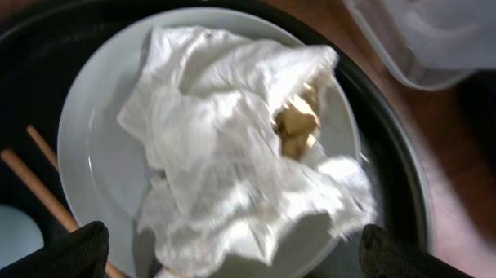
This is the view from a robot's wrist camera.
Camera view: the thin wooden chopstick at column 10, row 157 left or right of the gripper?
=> left
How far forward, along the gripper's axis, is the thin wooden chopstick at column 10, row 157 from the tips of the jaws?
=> 9.3 centimetres
